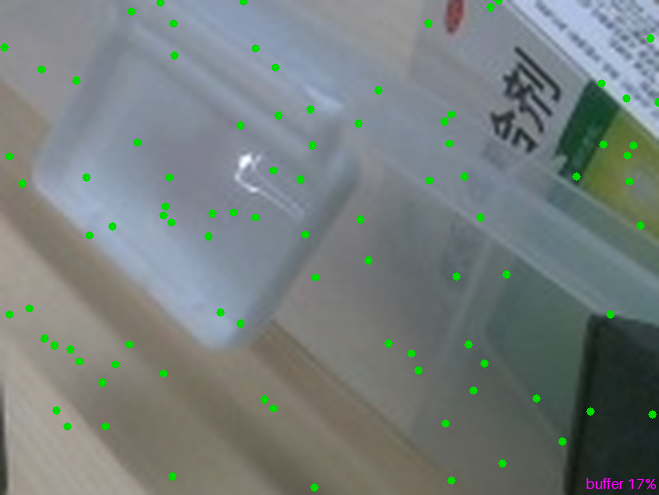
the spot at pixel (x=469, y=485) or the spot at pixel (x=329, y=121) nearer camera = the spot at pixel (x=329, y=121)
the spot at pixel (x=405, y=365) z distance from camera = 20.7 centimeters
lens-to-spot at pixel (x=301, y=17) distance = 16.7 centimeters
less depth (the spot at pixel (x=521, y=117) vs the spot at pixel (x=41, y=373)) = the spot at pixel (x=521, y=117)
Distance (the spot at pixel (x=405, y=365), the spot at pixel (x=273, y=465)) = 4.3 centimeters
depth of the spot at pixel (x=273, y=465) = 21.7 centimeters
